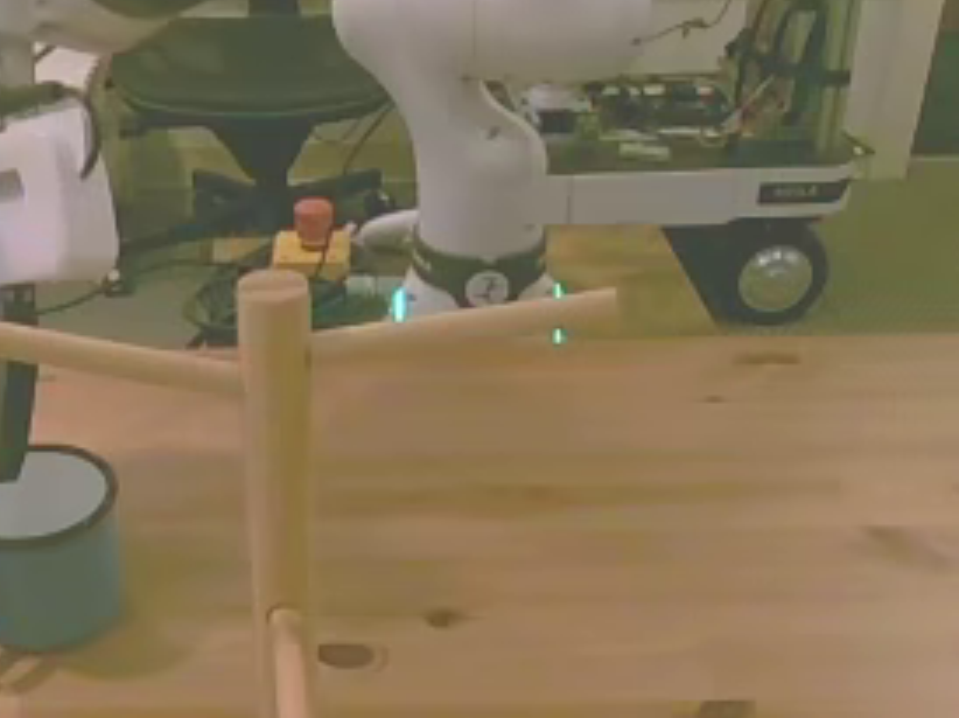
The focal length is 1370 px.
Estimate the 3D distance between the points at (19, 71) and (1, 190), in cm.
6.8
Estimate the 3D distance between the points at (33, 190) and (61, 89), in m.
0.050
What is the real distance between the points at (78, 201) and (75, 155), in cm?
2.2
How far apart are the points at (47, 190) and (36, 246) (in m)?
0.027
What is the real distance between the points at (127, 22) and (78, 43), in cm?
6.5
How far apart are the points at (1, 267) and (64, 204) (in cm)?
5.4
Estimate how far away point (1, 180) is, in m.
0.670
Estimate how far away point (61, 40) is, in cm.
75.3
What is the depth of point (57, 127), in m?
0.649
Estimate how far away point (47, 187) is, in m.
0.645
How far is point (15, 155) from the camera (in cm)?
65.7
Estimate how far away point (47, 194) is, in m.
0.645
